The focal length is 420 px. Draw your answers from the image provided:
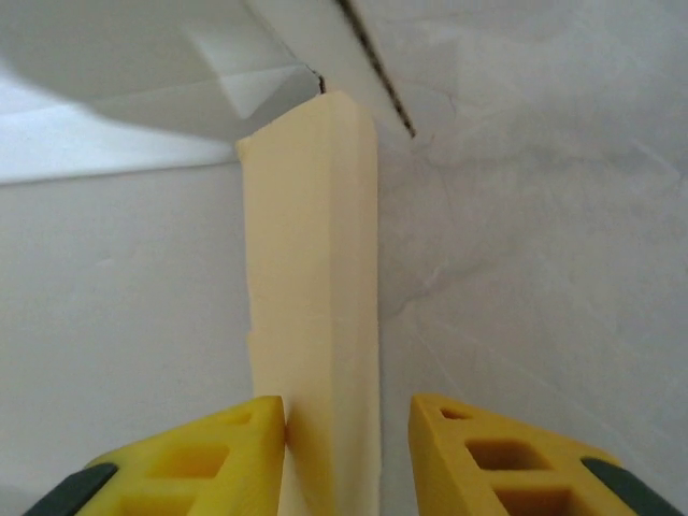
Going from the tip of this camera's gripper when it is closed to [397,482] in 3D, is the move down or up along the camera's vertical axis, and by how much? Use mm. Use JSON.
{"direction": "down", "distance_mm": 27}

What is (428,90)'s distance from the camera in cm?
11.4

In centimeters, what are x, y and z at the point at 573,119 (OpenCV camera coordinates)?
(5.8, -3.4, 10.3)

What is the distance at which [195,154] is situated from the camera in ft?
0.45

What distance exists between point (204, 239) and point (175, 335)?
34 millimetres

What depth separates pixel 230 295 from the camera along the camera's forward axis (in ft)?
0.44

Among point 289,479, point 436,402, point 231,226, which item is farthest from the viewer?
point 231,226

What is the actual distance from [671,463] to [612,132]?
0.08m

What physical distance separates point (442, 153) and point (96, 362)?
0.456 ft

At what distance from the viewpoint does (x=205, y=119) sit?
0.13 meters

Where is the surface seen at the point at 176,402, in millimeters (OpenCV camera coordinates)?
(-54, 48, 141)

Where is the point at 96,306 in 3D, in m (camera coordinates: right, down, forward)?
(-0.088, 0.017, 0.152)

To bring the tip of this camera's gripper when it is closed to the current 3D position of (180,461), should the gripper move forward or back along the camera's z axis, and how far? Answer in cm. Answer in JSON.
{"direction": "back", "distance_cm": 2.1}

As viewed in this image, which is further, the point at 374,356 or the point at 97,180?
the point at 97,180

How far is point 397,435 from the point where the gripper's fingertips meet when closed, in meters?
0.03

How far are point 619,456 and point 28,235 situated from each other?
0.678 ft

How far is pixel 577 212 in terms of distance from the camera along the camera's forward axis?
103mm

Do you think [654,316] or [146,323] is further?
[146,323]

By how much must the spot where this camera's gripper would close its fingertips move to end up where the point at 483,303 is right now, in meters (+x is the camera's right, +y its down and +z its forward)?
(0.036, -0.024, 0.017)

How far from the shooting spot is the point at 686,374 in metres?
0.10

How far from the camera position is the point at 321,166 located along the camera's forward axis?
104mm

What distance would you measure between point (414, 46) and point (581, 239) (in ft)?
0.22

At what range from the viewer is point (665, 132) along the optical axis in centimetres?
9.7

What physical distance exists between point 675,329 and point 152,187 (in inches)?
6.11

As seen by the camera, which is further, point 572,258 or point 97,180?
point 97,180

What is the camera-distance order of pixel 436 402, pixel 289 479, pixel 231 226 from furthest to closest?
pixel 231 226, pixel 289 479, pixel 436 402

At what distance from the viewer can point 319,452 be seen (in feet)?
0.32
